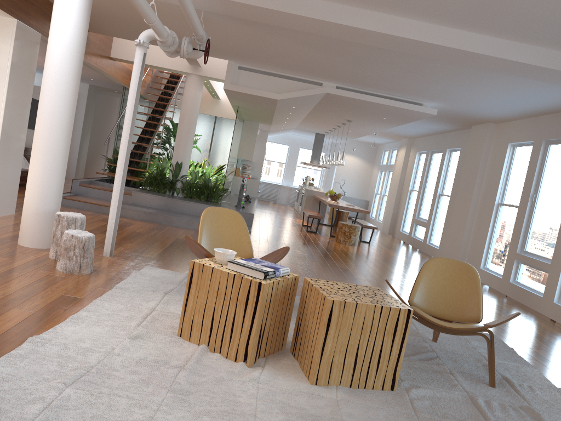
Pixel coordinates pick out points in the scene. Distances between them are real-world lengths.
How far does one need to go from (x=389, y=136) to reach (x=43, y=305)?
38.9 ft

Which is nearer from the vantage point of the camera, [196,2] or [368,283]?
[196,2]

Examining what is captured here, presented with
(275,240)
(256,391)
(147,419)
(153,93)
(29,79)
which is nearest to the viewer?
(147,419)

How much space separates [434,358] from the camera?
12.2 feet

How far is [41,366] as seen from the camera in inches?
95.0

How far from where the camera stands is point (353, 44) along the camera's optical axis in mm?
5390

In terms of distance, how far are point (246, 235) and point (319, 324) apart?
1811mm

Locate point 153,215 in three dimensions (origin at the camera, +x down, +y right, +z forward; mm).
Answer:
(73, -1998, 7653)

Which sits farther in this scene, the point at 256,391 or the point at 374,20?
the point at 374,20

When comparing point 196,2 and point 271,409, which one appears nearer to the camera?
point 271,409

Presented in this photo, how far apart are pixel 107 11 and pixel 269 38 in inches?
81.1

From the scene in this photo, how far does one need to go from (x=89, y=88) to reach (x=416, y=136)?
828 centimetres

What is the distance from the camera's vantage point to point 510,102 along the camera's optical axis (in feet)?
22.1

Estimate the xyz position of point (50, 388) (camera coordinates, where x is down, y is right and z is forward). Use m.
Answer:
(0.81, -1.04, 2.20)

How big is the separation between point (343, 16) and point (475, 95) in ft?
9.94

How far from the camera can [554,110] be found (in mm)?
6694

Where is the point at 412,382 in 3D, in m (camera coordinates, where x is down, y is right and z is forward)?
(1.09, 0.84, 3.08)

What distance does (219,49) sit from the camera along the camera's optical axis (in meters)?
6.91

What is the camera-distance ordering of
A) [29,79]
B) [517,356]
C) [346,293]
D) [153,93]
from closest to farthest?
[346,293] → [517,356] → [29,79] → [153,93]

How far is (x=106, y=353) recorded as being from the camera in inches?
105

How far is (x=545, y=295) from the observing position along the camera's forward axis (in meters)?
6.32

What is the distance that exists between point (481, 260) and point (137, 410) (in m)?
7.23

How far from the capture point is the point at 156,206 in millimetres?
8238
